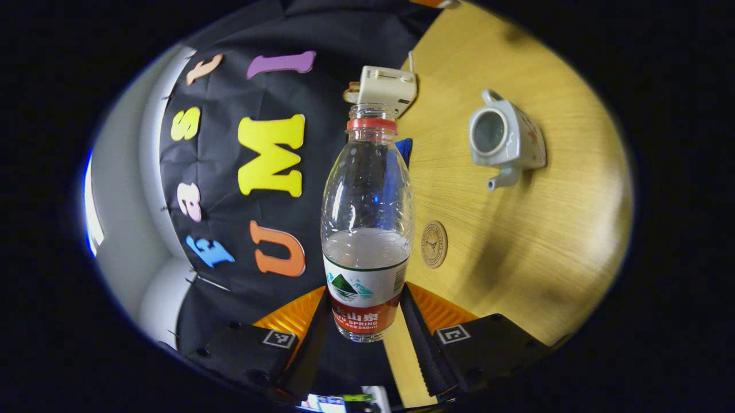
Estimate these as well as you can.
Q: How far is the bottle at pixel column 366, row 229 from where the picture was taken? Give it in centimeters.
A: about 9.6 centimeters
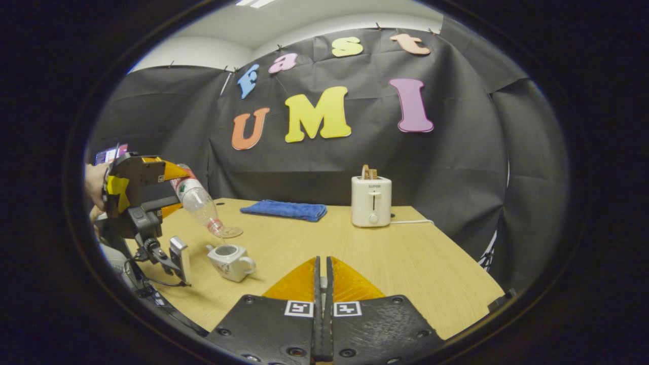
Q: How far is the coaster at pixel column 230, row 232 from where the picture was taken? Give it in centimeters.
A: about 41.8 centimeters
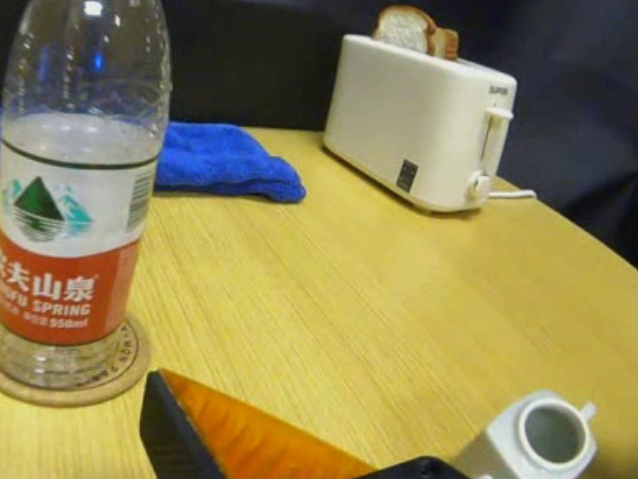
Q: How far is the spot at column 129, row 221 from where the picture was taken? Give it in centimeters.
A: about 17.8 centimeters
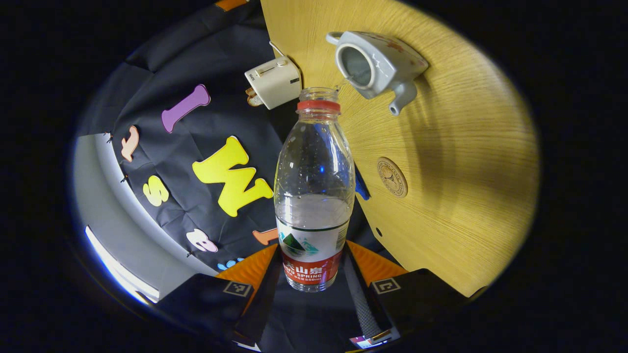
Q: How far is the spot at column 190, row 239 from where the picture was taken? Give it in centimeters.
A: about 75.3 centimeters
